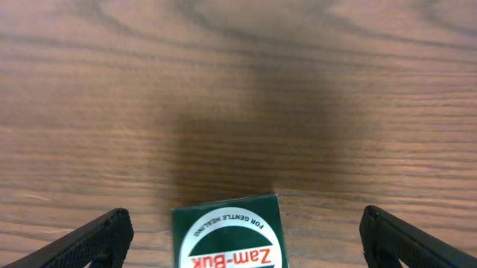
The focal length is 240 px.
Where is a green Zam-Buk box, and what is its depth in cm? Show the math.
Pixel: (227, 234)
Edge pixels: (173, 239), (282, 231)
Span in the image = sqrt((282 - 173)^2 + (239 - 231)^2) = 109 px
True span: about 6.1 cm
Depth = focal length * true span / span in the image = 240 * 6.1 / 109 = 13.4 cm
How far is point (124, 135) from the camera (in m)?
0.18
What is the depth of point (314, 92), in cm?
18.4
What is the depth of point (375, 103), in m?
0.18
